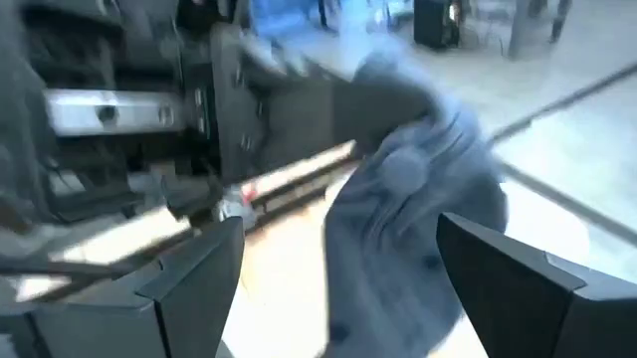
How much reach is still needed along the approach axis to get level with the blue cap seen at (408, 219)?
A: 1 in
B: 2 in
A
In which direction and by how much should the end effector translate sideways to align with the blue cap seen at (408, 219)?
A: 1 in to the right
B: 1 in to the left
A
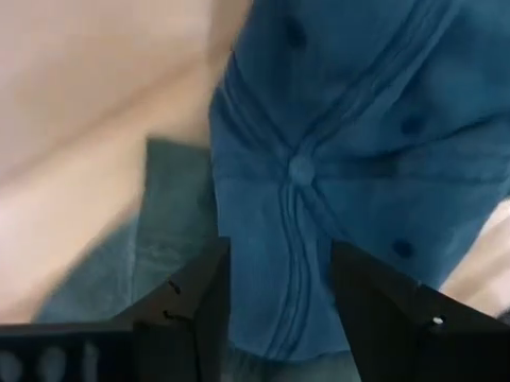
How much reach is still needed along the approach axis to get level with the blue cap seen at (358, 138), in inches? Roughly is fine.
2 in.
